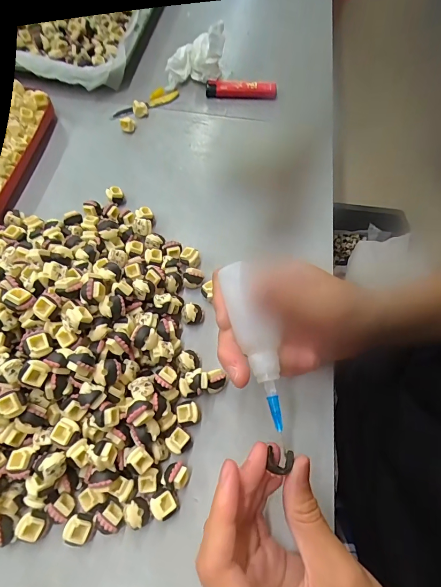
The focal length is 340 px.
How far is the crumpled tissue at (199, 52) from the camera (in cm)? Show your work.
Endpoints: (221, 20), (167, 90)
True size ≈ 10.0 cm
Apparent size = √((221 − 167)² + (90 − 20)²) = 88 px
Distance from the camera = focal length × true size / apparent size = 340 × 10.0 / 88 = 38.6 cm
